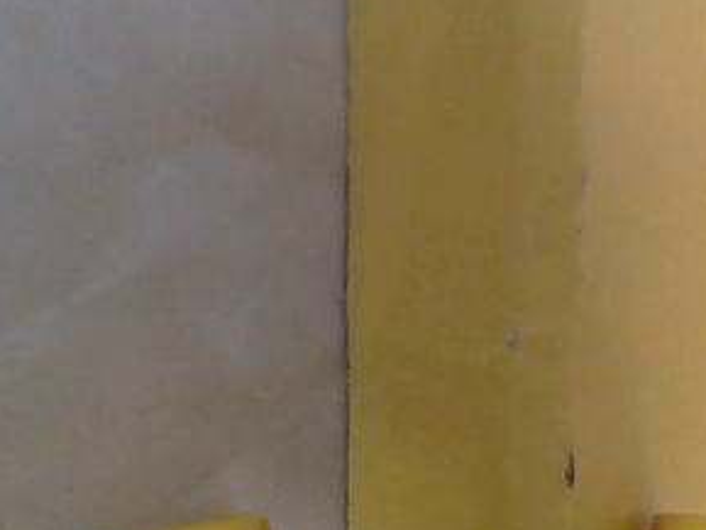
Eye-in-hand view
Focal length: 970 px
distance camera to the upright side wall near 460,235: 8.2 cm
viewer distance to the point at 94,62: 8.8 cm
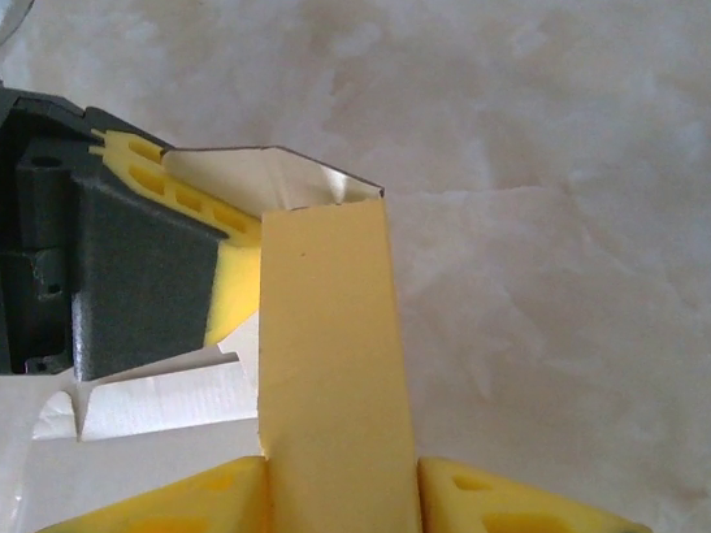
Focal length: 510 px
distance camera to the long yellow strip near 330,349: 9.5 cm
viewer distance to the point at 528,78: 23.7 cm
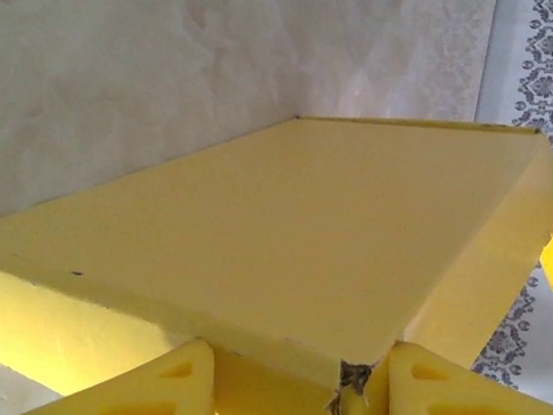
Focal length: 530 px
distance camera to the paper box near 278,221: 14.4 cm
viewer distance to the point at 317,309: 9.9 cm
